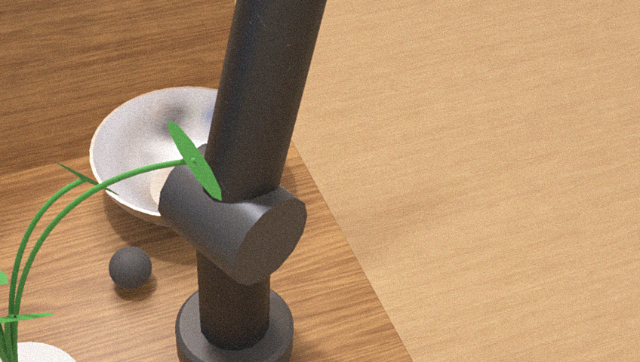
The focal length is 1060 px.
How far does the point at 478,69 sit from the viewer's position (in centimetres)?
234.6

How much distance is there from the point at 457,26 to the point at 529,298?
798mm

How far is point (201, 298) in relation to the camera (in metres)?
0.880

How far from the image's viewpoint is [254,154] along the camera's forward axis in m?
0.761

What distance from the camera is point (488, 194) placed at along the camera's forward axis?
207.4 cm

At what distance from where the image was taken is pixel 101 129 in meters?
1.060

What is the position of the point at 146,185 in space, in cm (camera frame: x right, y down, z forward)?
(-17.8, 0.4, 108.1)

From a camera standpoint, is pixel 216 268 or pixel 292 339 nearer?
pixel 216 268

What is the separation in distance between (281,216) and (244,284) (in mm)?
62

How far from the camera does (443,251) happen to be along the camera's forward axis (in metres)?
1.965

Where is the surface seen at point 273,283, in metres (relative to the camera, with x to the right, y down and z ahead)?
(-0.044, 0.097, 1.005)

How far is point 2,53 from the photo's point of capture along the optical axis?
1197mm

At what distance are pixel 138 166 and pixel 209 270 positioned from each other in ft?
0.936

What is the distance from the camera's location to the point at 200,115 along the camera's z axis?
111.9 cm

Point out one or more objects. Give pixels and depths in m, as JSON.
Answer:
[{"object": "ball", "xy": [130, 268], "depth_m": 0.965}]

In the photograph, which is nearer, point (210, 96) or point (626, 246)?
point (210, 96)

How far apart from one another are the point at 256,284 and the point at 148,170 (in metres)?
0.225
